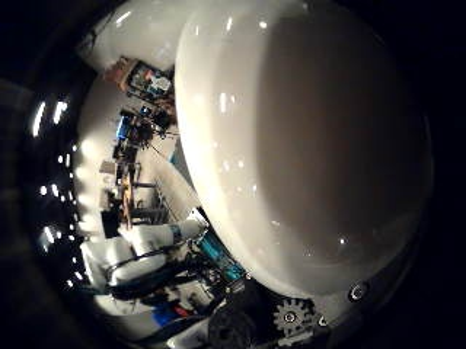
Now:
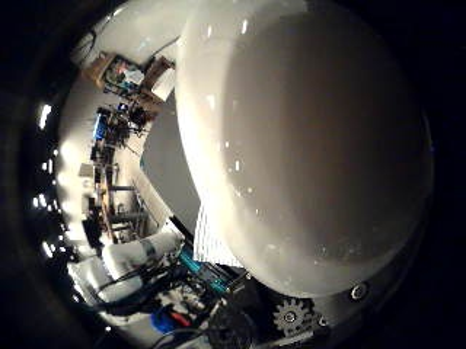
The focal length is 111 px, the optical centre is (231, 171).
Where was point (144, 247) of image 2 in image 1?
[172, 230]
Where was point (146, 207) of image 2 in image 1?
[166, 203]
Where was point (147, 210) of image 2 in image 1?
[167, 206]
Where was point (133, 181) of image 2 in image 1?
[155, 179]
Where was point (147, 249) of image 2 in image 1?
[174, 232]
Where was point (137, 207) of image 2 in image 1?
[157, 203]
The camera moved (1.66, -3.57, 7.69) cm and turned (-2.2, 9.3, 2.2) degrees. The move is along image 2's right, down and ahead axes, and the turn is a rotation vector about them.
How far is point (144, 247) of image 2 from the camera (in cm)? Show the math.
In image 1: (172, 230)
Lens distortion: too large to triangulate
Depth by eye ≈ 27.3 cm
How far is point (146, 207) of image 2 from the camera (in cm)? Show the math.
In image 1: (166, 203)
Lens distortion: too large to triangulate
Depth by eye ≈ 157.5 cm
